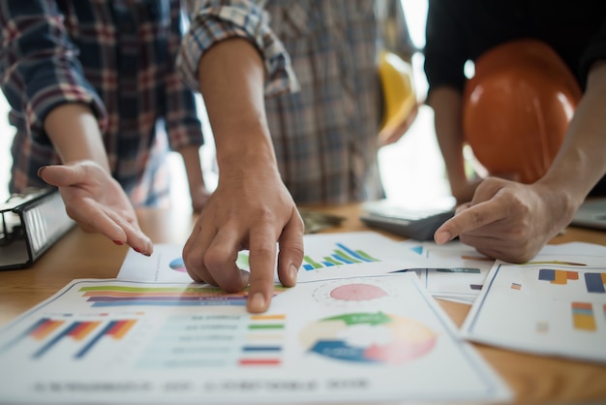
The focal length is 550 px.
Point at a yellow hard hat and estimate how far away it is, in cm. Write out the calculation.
Pixel: (396, 94)
Opposite edges: (394, 53), (396, 140)
Size in pixels = sqrt((396 - 394)**2 + (140 - 53)**2) = 87 px
Actual size ~ 21.0 cm
Depth = focal length * actual size / size in pixels = 550 * 21.0 / 87 = 132.8 cm
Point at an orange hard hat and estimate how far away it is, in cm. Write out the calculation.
Pixel: (519, 109)
Opposite edges: (507, 173), (530, 40)
Size in pixels = sqrt((530 - 507)**2 + (173 - 40)**2) = 135 px
Actual size ~ 23.3 cm
Depth = focal length * actual size / size in pixels = 550 * 23.3 / 135 = 94.9 cm
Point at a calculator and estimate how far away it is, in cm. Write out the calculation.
Pixel: (407, 218)
Opposite edges: (360, 216), (451, 217)
Size in pixels = sqrt((451 - 360)**2 + (217 - 216)**2) = 91 px
Actual size ~ 13.5 cm
Depth = focal length * actual size / size in pixels = 550 * 13.5 / 91 = 81.6 cm
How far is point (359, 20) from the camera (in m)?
1.320
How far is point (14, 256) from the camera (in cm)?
67.7
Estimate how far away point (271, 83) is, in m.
0.855
